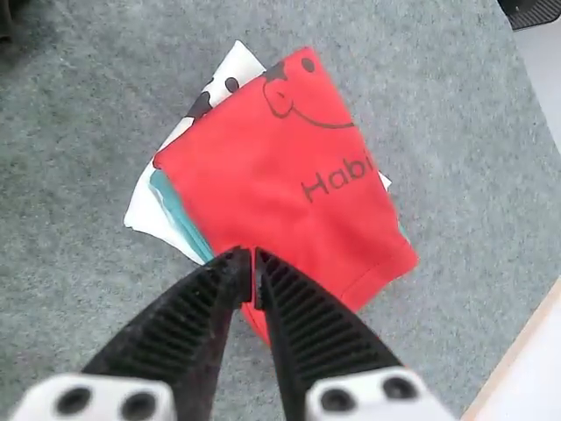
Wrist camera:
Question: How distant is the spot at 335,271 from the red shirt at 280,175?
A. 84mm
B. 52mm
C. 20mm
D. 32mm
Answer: A

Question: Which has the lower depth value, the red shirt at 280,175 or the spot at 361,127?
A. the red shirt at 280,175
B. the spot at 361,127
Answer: A

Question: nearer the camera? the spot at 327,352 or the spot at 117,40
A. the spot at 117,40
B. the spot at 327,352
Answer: B

